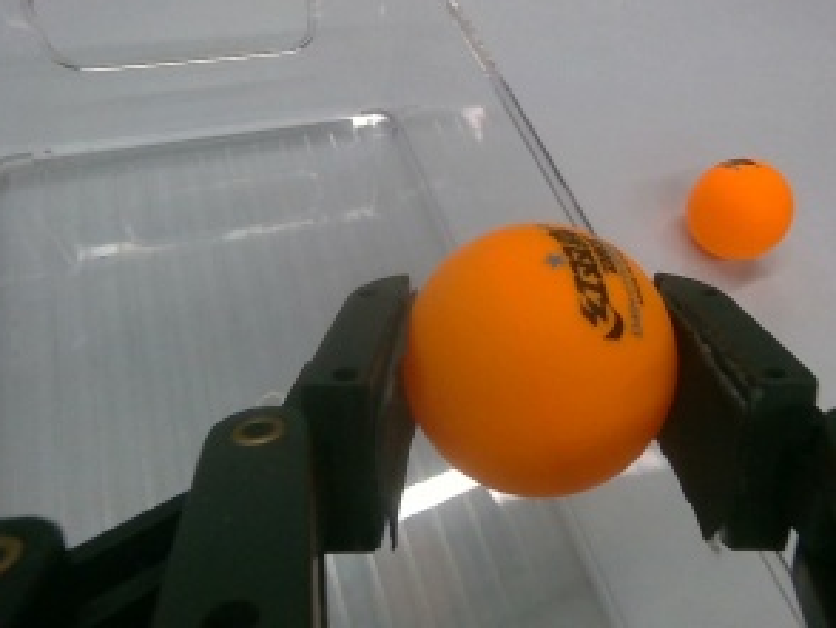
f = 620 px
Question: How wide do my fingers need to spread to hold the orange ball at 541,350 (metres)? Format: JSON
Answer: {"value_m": 0.033}

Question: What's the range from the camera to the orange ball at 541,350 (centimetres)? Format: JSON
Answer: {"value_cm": 6.7}

